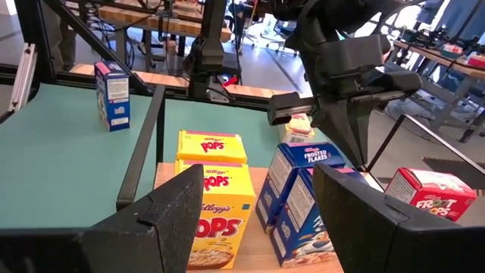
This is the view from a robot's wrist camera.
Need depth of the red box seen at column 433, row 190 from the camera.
0.272 meters

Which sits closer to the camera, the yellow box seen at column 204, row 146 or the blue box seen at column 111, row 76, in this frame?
The yellow box

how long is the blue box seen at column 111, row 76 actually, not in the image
0.134 meters

